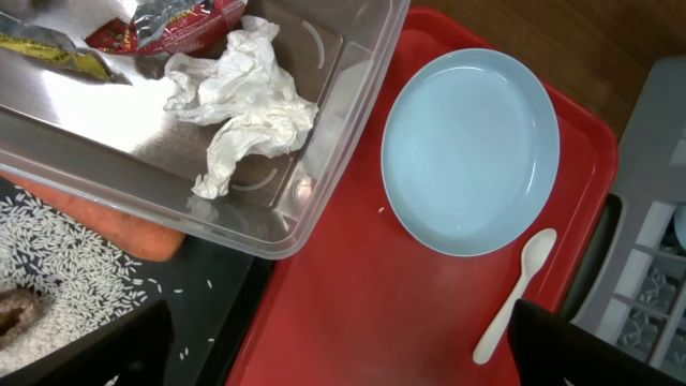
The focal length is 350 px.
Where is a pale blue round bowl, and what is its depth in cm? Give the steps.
Position in the image: (470, 148)
Opposite edges: (470, 49), (470, 255)
Apparent span = 255 - 49 = 206 px
Physical span ≈ 18.6 cm
Distance = focal length × physical span / apparent span = 350 × 18.6 / 206 = 31.6 cm
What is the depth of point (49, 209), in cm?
24.4
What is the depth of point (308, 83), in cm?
28.4
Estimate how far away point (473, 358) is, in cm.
36.1
